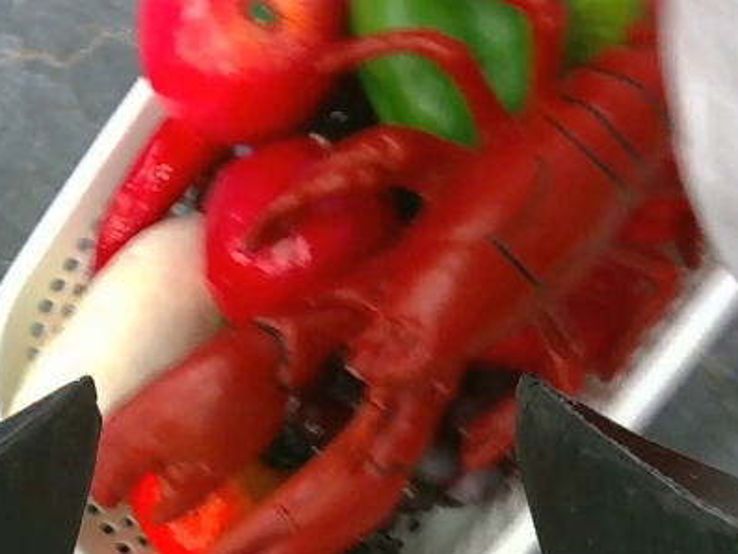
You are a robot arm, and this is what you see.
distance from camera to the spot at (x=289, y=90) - 25.4 centimeters.
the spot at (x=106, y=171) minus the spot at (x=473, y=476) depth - 5.4 centimeters.
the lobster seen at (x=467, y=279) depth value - 21.3 centimeters.
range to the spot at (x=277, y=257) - 23.7 centimeters.
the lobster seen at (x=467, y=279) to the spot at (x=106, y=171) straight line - 18.7 centimeters.
